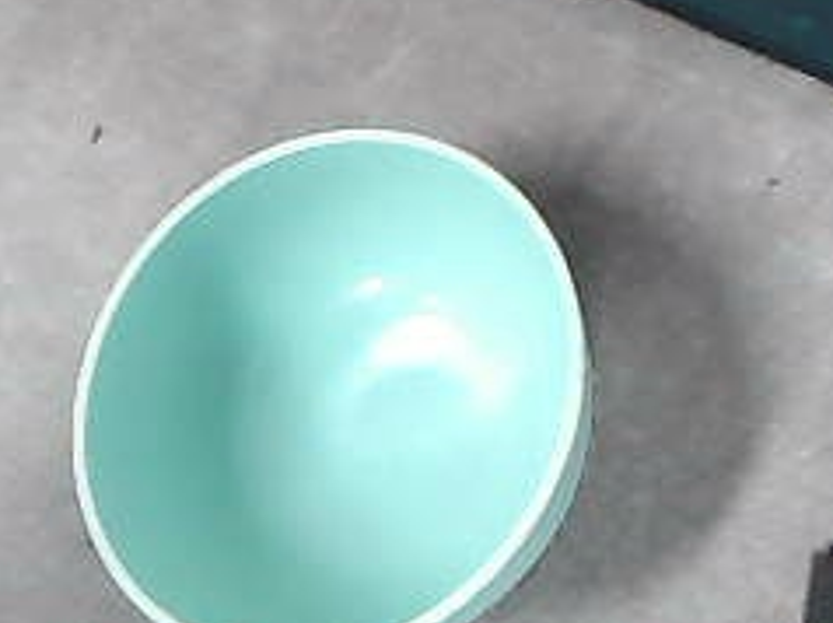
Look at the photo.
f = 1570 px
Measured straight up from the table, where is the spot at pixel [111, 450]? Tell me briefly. It's 7cm up.
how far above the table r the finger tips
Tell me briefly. I'd estimate 23cm.
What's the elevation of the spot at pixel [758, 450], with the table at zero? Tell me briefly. It's 0cm up.
